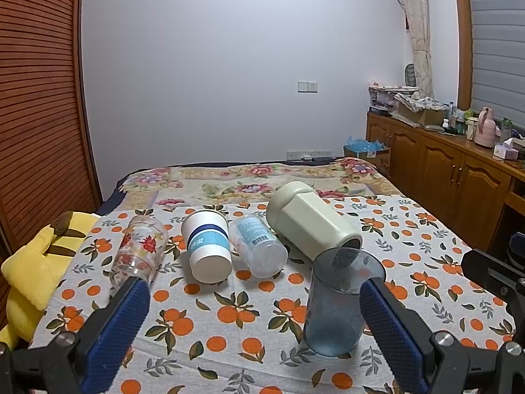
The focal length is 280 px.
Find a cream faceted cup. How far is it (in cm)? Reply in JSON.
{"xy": [310, 223], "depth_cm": 36.4}
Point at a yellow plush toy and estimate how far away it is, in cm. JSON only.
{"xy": [34, 269], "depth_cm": 43.3}
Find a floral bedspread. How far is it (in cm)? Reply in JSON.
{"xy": [257, 179], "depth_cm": 140.9}
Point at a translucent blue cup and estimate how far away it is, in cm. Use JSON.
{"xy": [337, 305], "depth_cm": 21.2}
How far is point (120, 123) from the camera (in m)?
2.064
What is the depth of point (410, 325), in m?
0.076
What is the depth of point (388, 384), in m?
0.207
